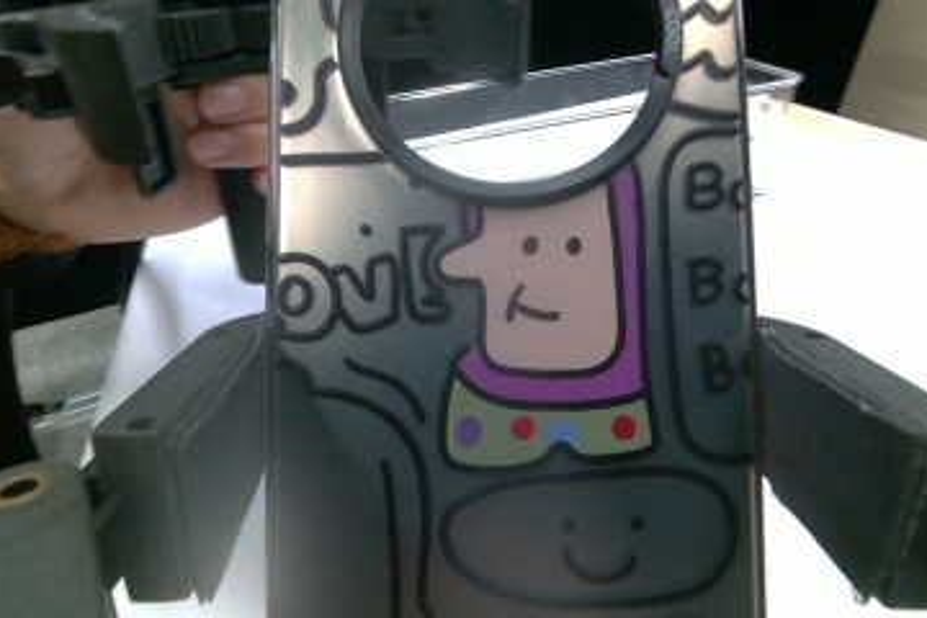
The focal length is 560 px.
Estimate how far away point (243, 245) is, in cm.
22.0
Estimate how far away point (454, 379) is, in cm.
7.9
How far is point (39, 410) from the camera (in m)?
1.324
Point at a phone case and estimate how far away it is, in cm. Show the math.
Pixel: (513, 477)
Endpoints: (271, 309), (753, 309)
Size in pixels = 753 − 271 = 482 px
True size ≈ 6.9 cm
Depth = focal length × true size / size in pixels = 560 × 6.9 / 482 = 8.0 cm
